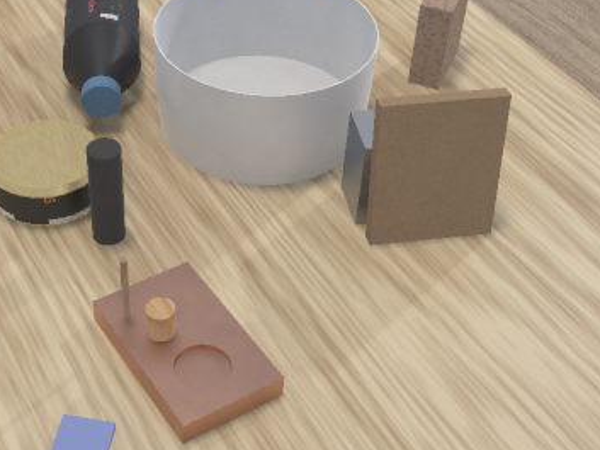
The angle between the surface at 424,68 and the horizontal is 90 deg.
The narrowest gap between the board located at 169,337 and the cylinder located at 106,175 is 0.05 meters.
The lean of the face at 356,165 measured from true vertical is 1 deg.
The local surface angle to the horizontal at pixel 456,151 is 80 deg.
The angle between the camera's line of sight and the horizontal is 43 deg.
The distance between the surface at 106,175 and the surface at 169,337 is 0.12 meters.
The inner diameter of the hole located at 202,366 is 0.03 meters.
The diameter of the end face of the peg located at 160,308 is 0.02 meters.
